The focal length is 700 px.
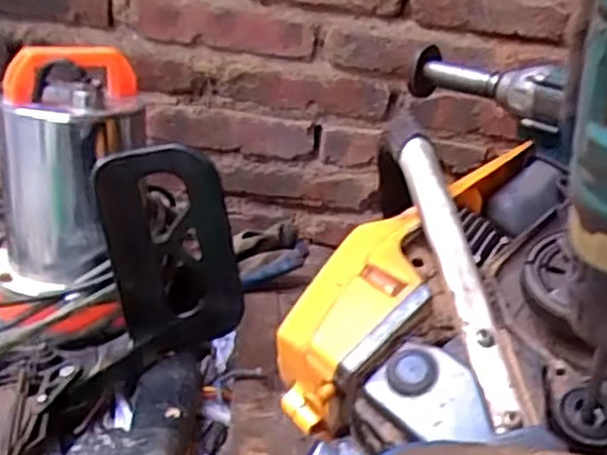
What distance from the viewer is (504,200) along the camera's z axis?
1.555ft

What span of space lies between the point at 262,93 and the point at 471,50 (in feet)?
0.94

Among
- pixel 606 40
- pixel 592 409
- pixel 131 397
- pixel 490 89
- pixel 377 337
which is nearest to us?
pixel 606 40

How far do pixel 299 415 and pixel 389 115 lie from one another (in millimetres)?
631

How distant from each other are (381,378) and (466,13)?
68.7 centimetres

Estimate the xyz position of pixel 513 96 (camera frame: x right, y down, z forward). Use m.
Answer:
(0.191, -0.119, 0.628)

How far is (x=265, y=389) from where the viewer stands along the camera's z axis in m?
0.55

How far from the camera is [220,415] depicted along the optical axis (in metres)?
0.53

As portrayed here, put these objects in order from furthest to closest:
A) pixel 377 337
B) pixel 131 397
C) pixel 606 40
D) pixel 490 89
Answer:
pixel 490 89, pixel 131 397, pixel 377 337, pixel 606 40

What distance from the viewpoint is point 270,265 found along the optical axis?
2.310 feet

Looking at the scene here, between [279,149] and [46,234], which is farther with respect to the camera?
[279,149]

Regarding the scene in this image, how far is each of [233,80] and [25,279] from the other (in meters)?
0.46

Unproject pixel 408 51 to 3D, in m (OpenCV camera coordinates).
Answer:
(0.141, -0.237, 0.933)

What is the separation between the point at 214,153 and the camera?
3.162ft

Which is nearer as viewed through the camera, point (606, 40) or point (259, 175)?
point (606, 40)

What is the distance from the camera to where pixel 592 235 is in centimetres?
25.3

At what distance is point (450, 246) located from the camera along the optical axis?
395mm

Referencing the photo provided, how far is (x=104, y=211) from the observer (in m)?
0.50

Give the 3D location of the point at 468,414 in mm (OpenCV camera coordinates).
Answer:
(78, 88, 328)

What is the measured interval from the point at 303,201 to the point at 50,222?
19.04 inches

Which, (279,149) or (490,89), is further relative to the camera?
(279,149)

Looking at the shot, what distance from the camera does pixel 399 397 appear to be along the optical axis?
1.134 feet
